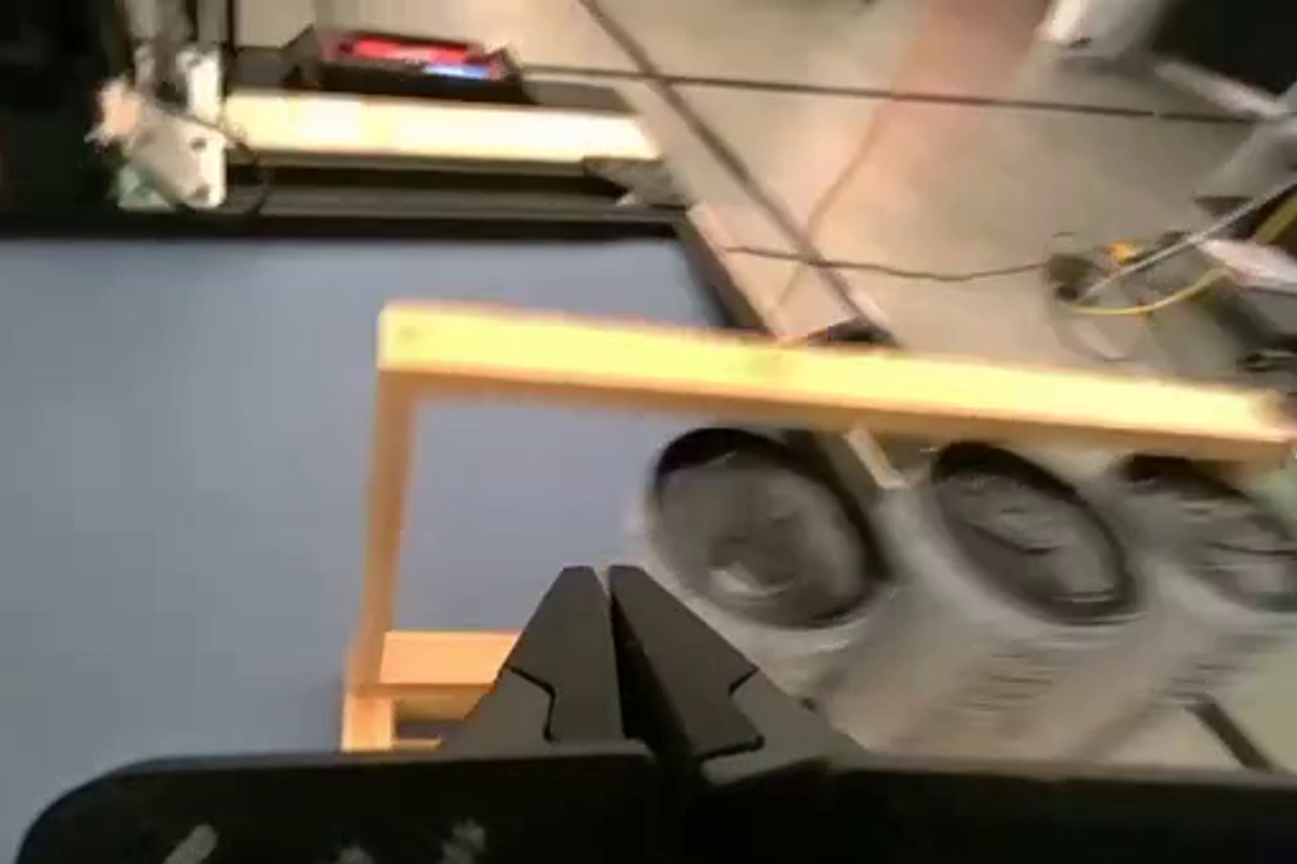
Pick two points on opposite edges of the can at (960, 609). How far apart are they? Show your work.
Physical span ≈ 5.7 cm
Endpoints: (876, 530), (1049, 693)
Apparent span = sqrt((1049 - 876)^2 + (693 - 530)^2) = 238 px
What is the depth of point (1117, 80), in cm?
382.6
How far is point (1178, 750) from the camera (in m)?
1.40
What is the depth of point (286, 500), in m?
0.34
